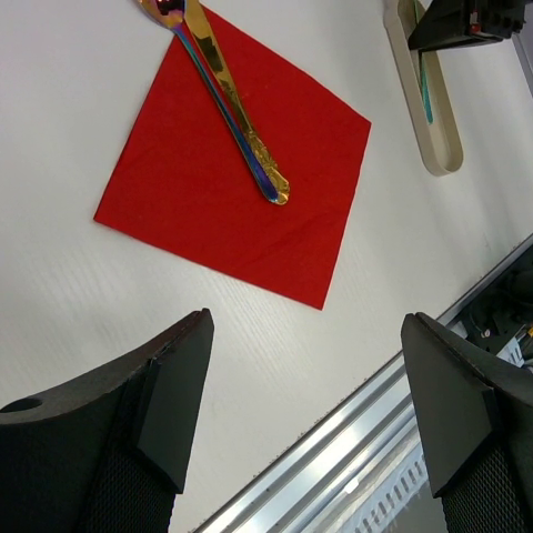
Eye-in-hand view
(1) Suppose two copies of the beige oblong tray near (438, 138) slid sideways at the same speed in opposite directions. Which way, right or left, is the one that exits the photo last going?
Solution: left
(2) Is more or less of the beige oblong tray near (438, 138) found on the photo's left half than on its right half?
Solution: less
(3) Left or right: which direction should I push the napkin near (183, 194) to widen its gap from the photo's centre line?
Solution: left
